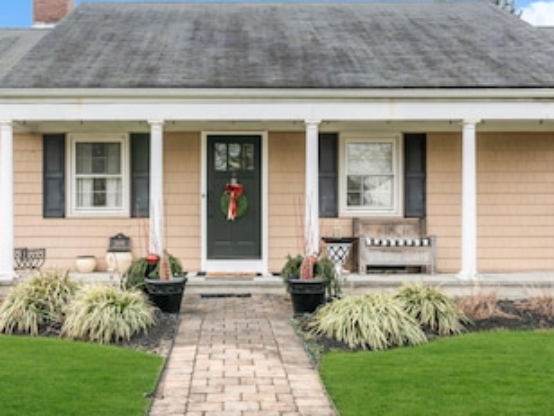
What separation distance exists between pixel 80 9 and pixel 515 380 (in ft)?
36.1

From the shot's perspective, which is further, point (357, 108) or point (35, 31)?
point (35, 31)

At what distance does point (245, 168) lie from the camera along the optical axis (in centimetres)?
1091

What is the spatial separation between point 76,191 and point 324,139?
435 cm

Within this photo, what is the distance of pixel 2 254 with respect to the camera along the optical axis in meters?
9.21

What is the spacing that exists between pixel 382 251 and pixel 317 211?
3.93 feet

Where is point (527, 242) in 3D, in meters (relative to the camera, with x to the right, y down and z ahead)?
(4.28, 0.59, 11.28)

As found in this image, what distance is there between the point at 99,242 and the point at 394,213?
5.07 meters

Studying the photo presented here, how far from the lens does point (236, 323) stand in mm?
7746

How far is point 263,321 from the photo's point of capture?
25.8 feet

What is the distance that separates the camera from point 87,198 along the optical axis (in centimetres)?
1080

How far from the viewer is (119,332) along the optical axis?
7.03 meters

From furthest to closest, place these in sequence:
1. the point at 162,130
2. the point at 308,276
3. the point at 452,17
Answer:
1. the point at 452,17
2. the point at 162,130
3. the point at 308,276

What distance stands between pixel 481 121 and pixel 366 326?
4.42 meters

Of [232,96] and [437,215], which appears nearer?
[232,96]

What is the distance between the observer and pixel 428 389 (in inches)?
200

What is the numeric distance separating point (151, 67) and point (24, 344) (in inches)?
201

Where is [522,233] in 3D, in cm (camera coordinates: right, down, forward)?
(419, 44, 1129)

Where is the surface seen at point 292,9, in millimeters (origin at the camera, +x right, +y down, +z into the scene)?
(288, -4079, 13283)

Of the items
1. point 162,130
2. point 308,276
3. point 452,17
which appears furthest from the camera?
point 452,17

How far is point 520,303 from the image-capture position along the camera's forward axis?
9.11 meters

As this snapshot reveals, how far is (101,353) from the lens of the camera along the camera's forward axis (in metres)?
6.19

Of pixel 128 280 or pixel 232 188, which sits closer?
pixel 128 280
